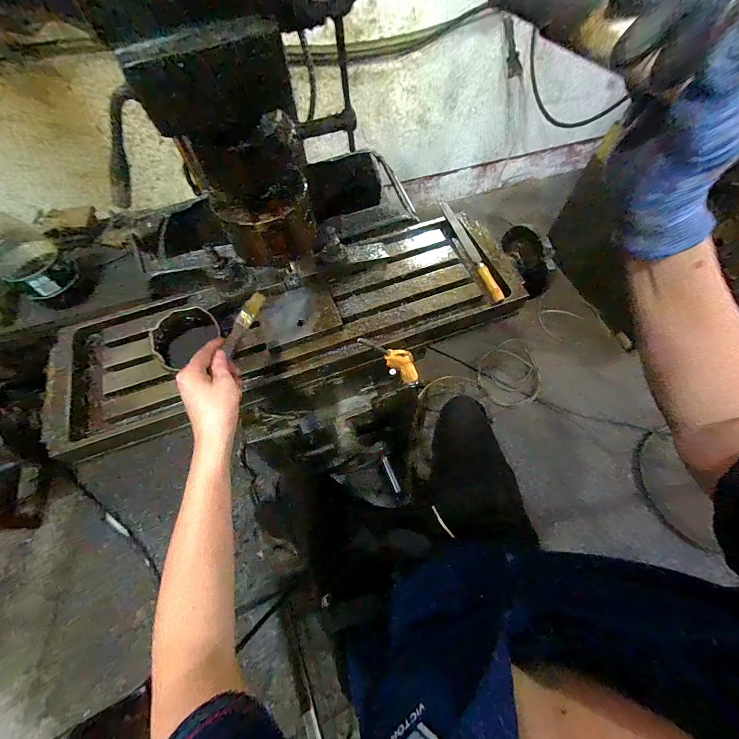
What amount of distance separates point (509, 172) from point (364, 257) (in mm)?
1916

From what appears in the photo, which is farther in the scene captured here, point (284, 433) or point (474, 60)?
point (474, 60)

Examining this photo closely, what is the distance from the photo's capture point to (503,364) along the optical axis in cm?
147.5

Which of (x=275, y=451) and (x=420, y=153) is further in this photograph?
(x=420, y=153)

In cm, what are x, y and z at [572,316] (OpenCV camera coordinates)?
(85.5, -22.4, 136.1)

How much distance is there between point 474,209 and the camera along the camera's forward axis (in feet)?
6.904

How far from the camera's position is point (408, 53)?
1288 millimetres

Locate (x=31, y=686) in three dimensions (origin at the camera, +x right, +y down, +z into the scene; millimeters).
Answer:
(-1116, 1047, 1067)

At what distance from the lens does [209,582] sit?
301 mm

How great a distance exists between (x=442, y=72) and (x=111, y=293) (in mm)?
1697

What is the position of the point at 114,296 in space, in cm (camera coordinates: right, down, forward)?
(-106.8, -30.6, 135.3)

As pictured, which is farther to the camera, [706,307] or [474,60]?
[474,60]

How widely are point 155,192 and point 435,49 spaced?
1318mm

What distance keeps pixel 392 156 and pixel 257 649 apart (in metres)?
2.136

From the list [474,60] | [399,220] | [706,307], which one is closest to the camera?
[706,307]

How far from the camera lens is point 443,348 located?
1518mm

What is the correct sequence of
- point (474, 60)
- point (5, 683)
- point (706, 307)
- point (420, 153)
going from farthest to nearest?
point (420, 153), point (474, 60), point (5, 683), point (706, 307)

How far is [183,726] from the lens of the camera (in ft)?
0.728

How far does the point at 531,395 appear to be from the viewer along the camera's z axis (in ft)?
4.715

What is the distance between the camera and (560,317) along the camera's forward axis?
1.407 metres

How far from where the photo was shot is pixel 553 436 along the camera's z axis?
1367 mm

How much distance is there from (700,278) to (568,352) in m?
1.341

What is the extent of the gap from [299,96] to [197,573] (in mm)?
1023
